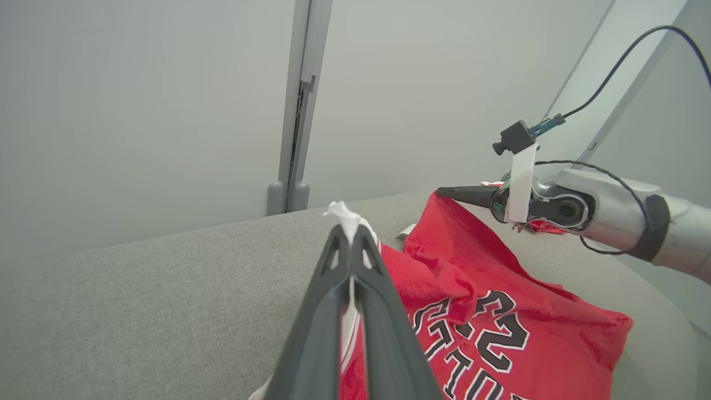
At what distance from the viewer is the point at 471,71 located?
782 millimetres

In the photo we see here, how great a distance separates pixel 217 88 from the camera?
518mm

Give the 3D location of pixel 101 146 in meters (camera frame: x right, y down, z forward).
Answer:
(-0.443, -0.095, 0.468)

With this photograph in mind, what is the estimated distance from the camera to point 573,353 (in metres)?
0.295

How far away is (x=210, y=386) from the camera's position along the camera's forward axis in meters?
0.200

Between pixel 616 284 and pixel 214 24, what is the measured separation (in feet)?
2.701

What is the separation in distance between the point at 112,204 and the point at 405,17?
28.38 inches

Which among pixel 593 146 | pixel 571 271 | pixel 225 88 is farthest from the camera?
pixel 593 146

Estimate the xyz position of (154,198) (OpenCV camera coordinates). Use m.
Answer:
(-0.416, -0.004, 0.563)

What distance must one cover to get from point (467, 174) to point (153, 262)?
104.9cm

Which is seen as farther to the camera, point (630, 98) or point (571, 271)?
point (630, 98)

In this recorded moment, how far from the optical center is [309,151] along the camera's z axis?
2.260 ft

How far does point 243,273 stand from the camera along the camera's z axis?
0.299 meters

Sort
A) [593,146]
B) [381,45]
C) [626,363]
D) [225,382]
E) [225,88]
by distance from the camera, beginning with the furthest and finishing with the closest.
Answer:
[593,146], [381,45], [225,88], [626,363], [225,382]

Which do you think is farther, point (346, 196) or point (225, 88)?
point (346, 196)

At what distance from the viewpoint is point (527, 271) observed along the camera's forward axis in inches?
16.09

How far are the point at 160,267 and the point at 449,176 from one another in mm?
951

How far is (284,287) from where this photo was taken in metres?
0.292

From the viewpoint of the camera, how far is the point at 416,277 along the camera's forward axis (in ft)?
0.947

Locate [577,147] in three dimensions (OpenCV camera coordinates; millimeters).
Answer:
(878, -210, 1059)

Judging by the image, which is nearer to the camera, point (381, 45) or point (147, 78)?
point (147, 78)

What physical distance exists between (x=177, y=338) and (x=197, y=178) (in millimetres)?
443

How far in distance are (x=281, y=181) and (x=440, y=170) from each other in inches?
22.36
